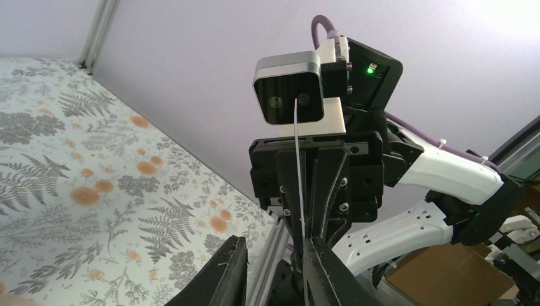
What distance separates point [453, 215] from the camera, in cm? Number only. 41
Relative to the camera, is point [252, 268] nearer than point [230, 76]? yes
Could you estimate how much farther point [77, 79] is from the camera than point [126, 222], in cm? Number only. 22
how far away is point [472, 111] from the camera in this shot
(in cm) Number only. 61
